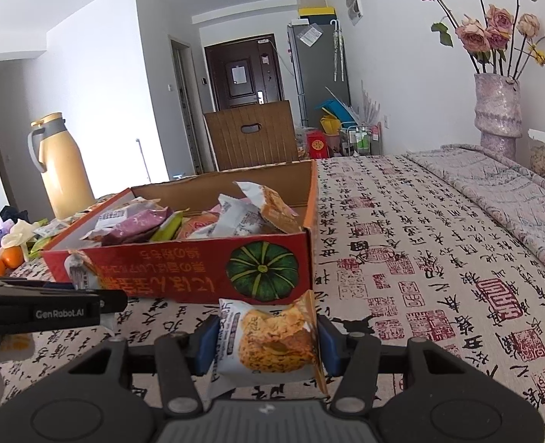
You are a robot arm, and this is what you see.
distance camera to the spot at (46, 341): 213 millimeters
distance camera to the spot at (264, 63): 4203 millimeters
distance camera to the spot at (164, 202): 462 millimeters
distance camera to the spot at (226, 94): 4438 millimeters
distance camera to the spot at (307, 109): 2894 millimeters
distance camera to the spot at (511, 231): 271 millimeters
